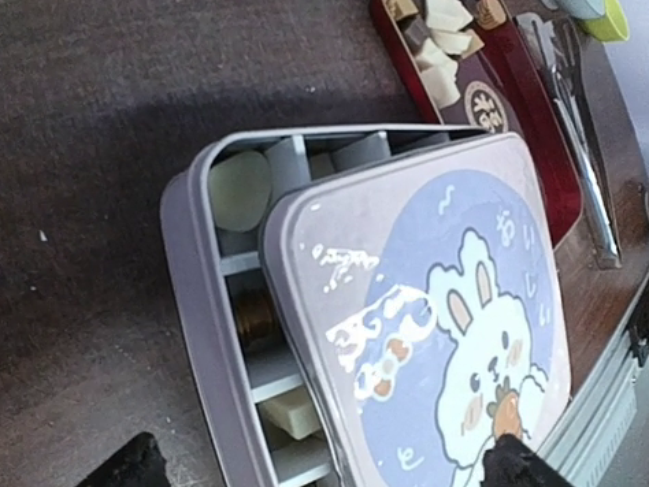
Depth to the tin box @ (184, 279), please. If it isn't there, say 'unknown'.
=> about 17.6 centimetres
